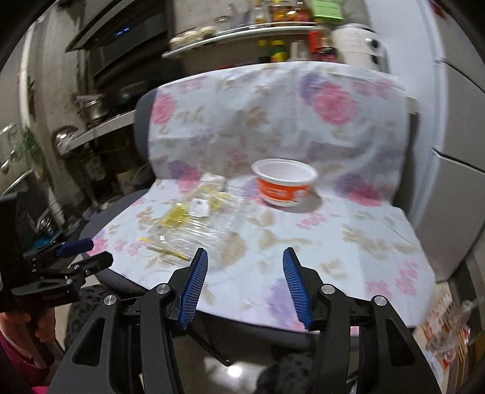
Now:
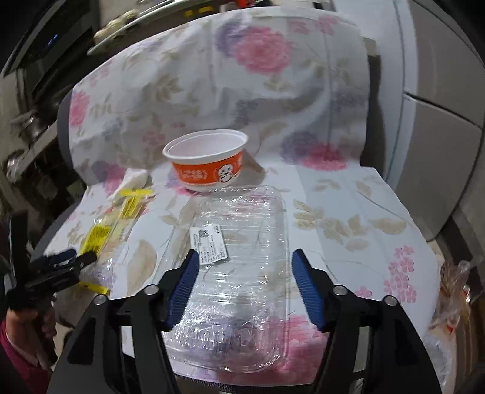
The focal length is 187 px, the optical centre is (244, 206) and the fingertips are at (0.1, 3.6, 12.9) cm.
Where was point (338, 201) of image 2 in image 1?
[371, 228]
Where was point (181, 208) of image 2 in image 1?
[261, 214]
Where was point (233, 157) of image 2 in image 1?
[306, 186]
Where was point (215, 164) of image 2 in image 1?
[293, 188]
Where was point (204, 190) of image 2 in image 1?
[279, 205]
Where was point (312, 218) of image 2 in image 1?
[352, 236]
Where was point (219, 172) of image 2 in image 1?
[294, 194]
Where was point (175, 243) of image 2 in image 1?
[259, 238]
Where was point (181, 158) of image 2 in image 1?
[269, 177]
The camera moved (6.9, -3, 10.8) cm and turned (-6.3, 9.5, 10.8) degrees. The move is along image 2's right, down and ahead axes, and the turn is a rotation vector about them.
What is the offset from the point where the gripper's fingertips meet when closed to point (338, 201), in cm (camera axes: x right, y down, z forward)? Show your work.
Match in image 1: (371, 228)
Lens distortion: significant, but it mostly cancels in the depth
Corrected for the turn = (371, 228) rotated by (6.3, -9.5, -10.8) degrees = (330, 187)
Parallax in y = 187 - 201 = -14 px
Pixels from centre = 187 - 206 = -19 px
Depth = (focal length * move down - pixels from centre * move ahead) / parallax = (187 * (-3) - (-19) * 10.8) / (-14) = (-561 - (-205.2)) / (-14) = -355.8 / (-14) = 25.4 cm
Right of the camera ~ 14.0 cm
Down from the camera ~ -0.7 cm
Offset = (right, down, depth) - fingertips = (14.0, -0.7, 25.4) - (0.1, 3.6, 12.9) = (13.9, -4.3, 12.5) cm
If I closed now, would that point be between the fingertips? no
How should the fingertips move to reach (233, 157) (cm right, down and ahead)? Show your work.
Match in image 1: (306, 186)
Lens distortion: too large to triangulate
Depth by eye ~ 27.8 cm
Right of the camera ~ -1.6 cm
Down from the camera ~ -7.5 cm
Offset = (right, down, depth) - fingertips = (-1.6, -7.5, 27.8) - (0.1, 3.6, 12.9) = (-1.7, -11.1, 14.9) cm
If I closed now, would that point be between the fingertips? no
